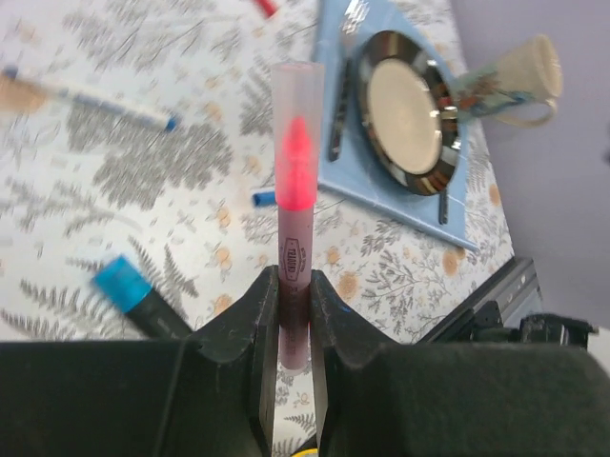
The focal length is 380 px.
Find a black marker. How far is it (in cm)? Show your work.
Position in the image: (119, 281)
Opposite edges: (129, 317), (156, 291)
Span in the image = √((156 − 129)² + (317 − 291)²) = 37 px
True span ≈ 2.5 cm
Depth = focal length × true span / span in the image = 380 × 2.5 / 37 = 25.7 cm
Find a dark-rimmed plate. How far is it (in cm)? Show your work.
Position in the image: (388, 43)
Opposite edges: (377, 34), (438, 192)
Span in the image = √((438 − 377)² + (192 − 34)²) = 169 px
True span ≈ 22.0 cm
Depth = focal length × true span / span in the image = 380 × 22.0 / 169 = 49.5 cm
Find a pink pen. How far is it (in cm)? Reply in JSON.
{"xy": [297, 83], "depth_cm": 8.8}
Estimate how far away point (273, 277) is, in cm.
12.8
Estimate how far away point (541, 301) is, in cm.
75.5
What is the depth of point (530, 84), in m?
0.517
